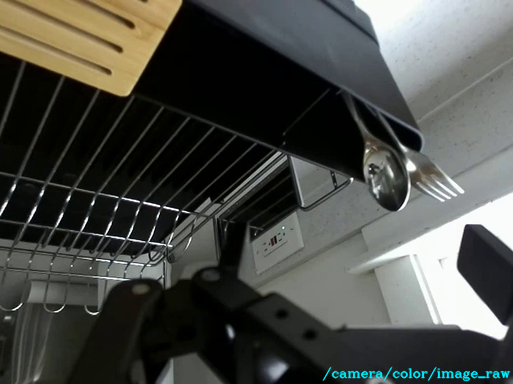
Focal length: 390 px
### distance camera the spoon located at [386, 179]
About 28.0 centimeters from the camera.

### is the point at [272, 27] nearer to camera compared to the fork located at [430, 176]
Yes.

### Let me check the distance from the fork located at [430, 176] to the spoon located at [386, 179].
Around 3.2 centimeters, point to point.

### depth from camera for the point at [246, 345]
Looks like 9.4 centimeters.

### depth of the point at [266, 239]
Roughly 72.9 centimeters.

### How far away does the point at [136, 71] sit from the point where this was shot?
Depth: 18.5 centimeters.

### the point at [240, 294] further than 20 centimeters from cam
No.

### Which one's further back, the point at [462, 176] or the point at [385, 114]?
That's the point at [462, 176].

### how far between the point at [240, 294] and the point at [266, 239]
That's roughly 62.8 centimeters.

